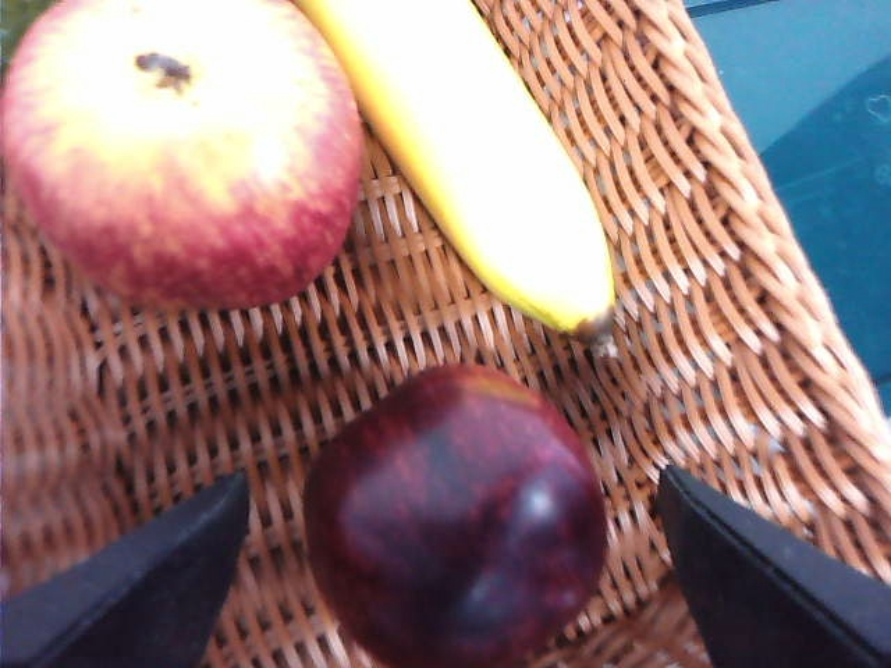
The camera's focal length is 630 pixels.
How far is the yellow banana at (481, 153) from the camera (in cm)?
15.9
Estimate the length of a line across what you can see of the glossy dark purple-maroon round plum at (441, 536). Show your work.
Physical size ≈ 5.6 cm
Opposite edges: (336, 618), (575, 435)
Apparent size = √((575 - 336)² + (618 - 435)²) = 301 px
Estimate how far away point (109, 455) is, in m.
0.15
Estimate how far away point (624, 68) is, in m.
0.16
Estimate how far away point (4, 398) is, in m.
0.14
